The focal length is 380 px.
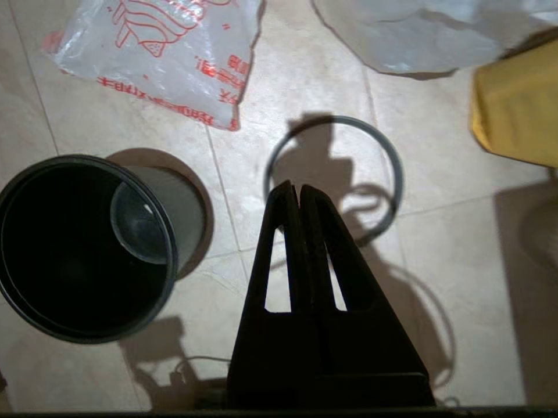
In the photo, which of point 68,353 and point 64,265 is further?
point 68,353

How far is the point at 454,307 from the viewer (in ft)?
2.369

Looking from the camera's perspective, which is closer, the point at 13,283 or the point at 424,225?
the point at 13,283

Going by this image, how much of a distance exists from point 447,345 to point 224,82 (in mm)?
644

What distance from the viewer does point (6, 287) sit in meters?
0.492

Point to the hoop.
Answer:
(397, 175)

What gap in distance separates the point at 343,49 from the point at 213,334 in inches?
23.76

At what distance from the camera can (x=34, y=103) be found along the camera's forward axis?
71.4cm

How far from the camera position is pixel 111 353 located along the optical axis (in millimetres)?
796

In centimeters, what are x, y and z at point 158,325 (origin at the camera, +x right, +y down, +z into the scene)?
(-25.3, 24.5, 77.5)

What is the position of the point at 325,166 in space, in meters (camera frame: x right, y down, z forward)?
(0.084, -0.079, 0.694)

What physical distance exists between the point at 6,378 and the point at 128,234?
18.30 inches

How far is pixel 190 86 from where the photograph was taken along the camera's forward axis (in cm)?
59.3

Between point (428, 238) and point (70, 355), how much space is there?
2.591 feet

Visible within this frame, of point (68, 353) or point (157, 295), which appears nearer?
point (157, 295)

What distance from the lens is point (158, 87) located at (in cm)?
60.8

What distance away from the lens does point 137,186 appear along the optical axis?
455 mm

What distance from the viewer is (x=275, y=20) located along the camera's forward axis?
659 mm
